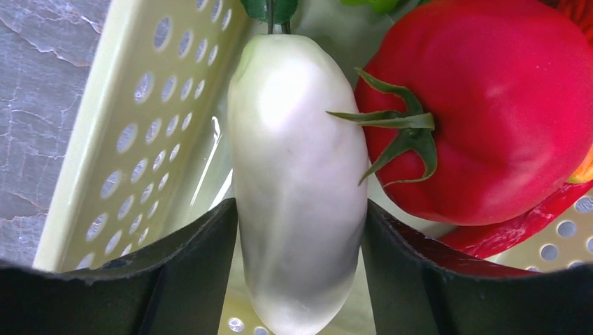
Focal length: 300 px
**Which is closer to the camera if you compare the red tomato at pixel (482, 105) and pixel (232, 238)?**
The red tomato at pixel (482, 105)

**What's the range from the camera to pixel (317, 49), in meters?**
0.098 meters

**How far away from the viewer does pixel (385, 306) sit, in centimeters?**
10.2 centimeters

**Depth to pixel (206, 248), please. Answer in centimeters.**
10.0 centimeters

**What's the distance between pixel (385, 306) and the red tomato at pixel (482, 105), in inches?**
2.8 inches

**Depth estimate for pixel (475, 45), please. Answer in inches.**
3.2 inches

